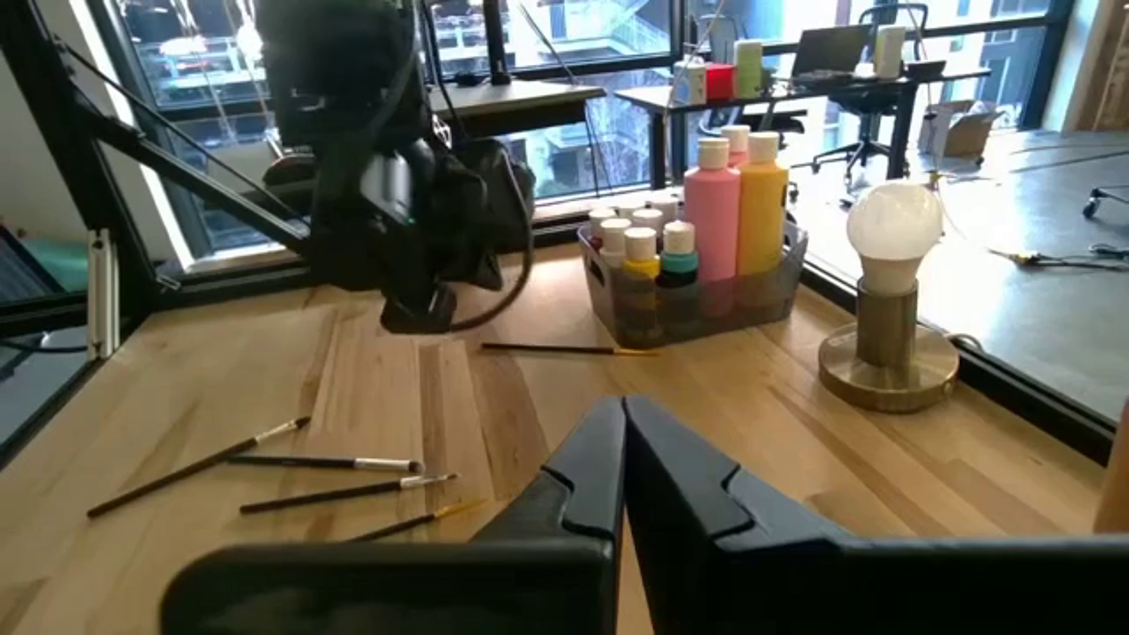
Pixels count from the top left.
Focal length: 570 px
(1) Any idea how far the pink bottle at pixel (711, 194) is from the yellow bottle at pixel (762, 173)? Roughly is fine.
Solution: Best guess: 5 centimetres.
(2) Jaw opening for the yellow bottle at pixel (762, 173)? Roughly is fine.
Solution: 4 centimetres
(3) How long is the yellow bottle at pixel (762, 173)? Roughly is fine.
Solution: It measures roughly 12 centimetres.
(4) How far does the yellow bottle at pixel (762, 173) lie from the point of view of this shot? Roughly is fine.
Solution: 50 centimetres, roughly.
